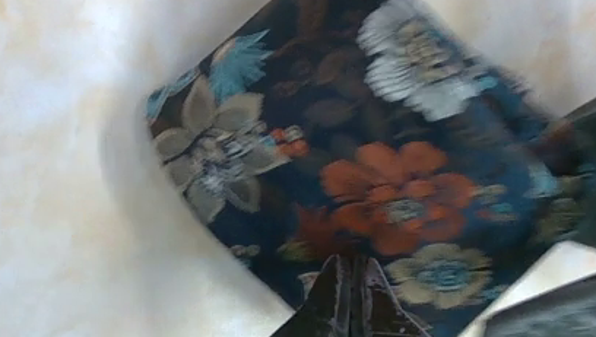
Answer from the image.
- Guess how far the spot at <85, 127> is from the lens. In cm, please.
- That's 16.0 cm.
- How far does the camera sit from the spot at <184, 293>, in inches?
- I'd say 6.8 in.
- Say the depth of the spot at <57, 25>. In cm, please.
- 15.6 cm from the camera.
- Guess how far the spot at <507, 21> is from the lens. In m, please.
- Depth: 0.223 m.
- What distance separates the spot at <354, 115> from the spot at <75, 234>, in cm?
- Estimated: 7.6 cm.
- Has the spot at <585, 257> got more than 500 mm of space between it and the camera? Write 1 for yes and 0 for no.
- 0
